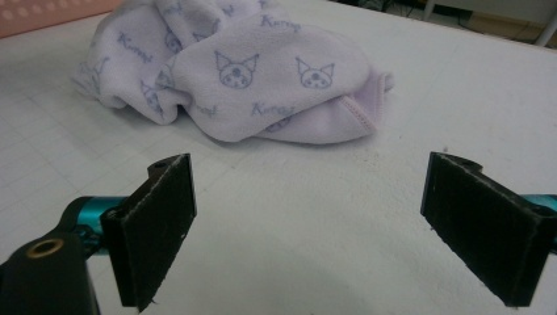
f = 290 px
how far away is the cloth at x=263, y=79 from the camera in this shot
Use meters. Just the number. 0.189
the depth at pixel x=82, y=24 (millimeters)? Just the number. 372
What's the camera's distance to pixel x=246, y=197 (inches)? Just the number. 6.6
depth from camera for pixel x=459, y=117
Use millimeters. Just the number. 228
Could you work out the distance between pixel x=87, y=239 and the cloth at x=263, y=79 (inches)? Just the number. 5.7
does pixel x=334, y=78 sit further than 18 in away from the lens no
